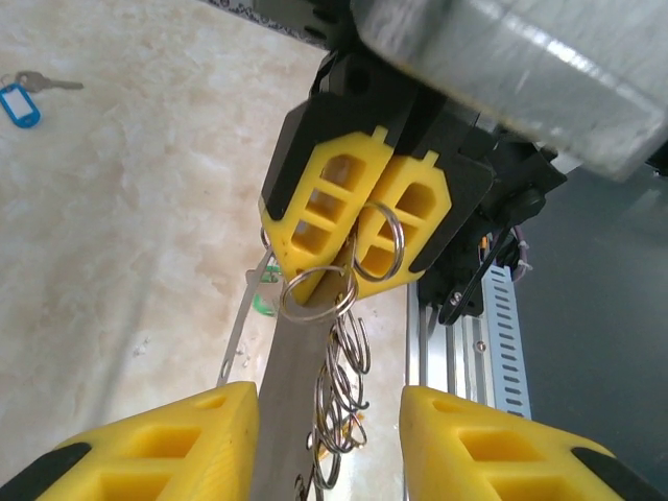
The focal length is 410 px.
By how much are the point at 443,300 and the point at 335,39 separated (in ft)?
1.085

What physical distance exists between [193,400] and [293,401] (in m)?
0.043

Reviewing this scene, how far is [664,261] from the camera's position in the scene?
0.582 meters

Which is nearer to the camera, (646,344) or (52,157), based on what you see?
(52,157)

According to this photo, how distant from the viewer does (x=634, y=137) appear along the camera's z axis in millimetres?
49

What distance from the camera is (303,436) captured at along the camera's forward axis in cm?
10.7

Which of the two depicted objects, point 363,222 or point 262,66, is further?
point 262,66

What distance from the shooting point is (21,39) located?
395mm

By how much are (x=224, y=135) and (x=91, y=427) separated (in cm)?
28.7

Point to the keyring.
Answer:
[338,401]

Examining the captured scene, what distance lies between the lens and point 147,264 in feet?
1.082

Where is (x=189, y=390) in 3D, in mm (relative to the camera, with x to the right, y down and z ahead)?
(-99, 99, 296)

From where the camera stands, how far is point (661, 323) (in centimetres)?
51.3

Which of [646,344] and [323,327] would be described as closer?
[323,327]

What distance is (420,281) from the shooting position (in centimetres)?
40.8

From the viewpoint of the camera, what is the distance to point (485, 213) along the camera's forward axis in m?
0.371

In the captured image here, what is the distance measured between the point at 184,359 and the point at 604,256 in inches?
21.15

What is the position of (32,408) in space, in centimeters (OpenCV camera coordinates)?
(-18.8, 9.9, 25.9)
